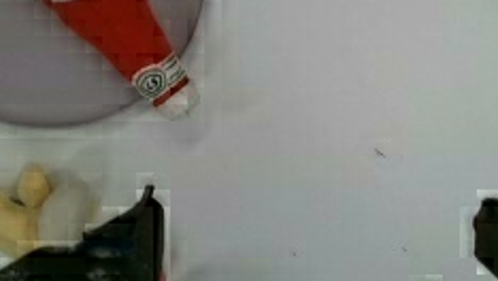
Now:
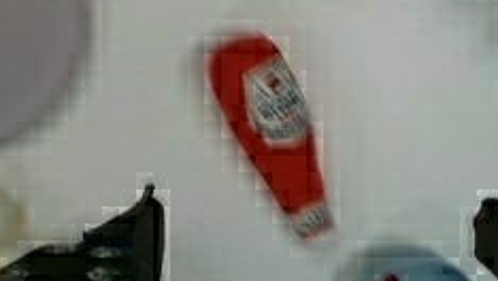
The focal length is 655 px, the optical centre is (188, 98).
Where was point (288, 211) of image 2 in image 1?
hidden
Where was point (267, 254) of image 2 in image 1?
out of view
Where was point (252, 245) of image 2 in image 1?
out of view
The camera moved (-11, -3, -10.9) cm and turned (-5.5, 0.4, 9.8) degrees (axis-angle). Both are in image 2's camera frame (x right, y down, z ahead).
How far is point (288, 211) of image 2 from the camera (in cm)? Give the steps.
Same point in image 1: hidden, so can't triangulate
Depth by eye ≈ 57.9 cm
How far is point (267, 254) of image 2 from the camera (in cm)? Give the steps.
Same point in image 1: out of view, so can't triangulate
Depth by eye ≈ 59.6 cm
